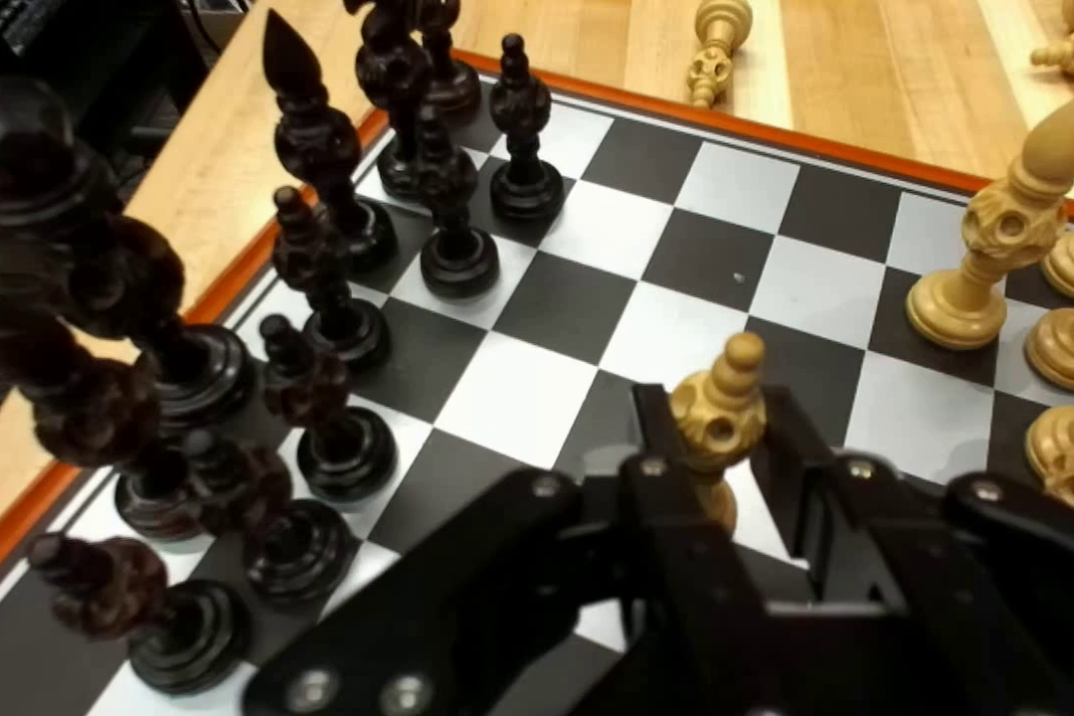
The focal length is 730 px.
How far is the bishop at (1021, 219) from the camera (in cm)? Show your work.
True span ≈ 2.4 cm
Endpoints: (979, 191), (1055, 243)
Apparent span = sqrt((1055 - 979)^2 + (243 - 191)^2) = 92 px
Distance from the camera = focal length * true span / apparent span = 730 * 2.4 / 92 = 19.0 cm
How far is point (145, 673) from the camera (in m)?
0.178
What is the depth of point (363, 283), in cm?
25.9
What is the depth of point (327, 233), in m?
0.202
